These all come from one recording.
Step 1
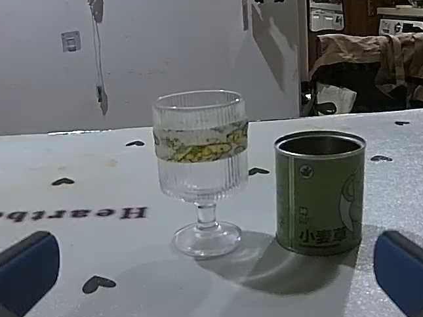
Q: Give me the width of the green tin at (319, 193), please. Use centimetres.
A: 6.7
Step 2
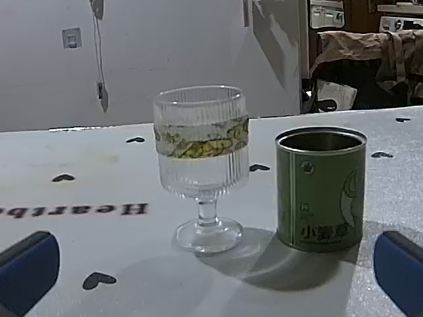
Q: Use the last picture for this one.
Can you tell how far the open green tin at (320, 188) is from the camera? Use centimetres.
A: 34.5
